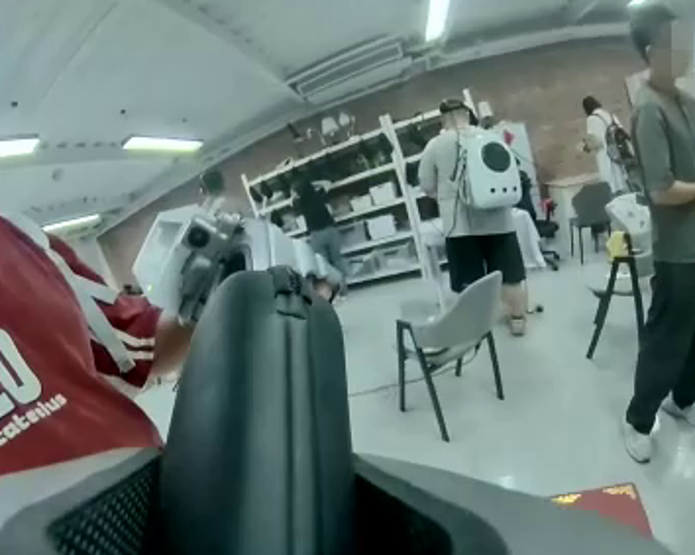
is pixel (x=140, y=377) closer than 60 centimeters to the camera Yes.
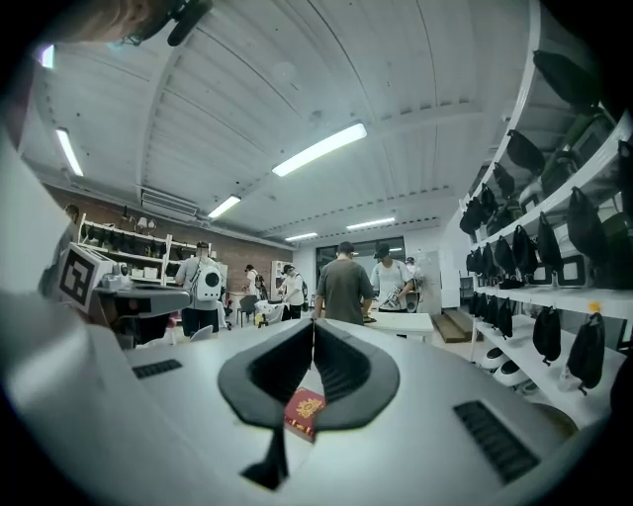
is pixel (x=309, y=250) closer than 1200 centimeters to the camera Yes.
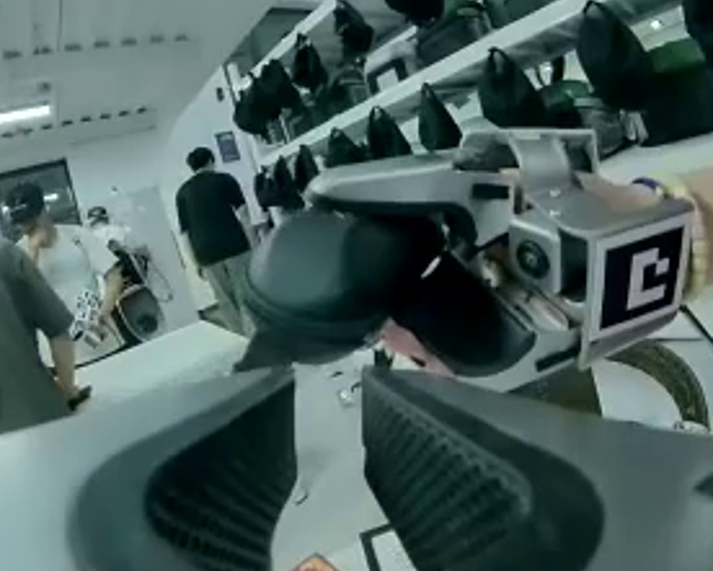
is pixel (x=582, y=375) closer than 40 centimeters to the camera No.
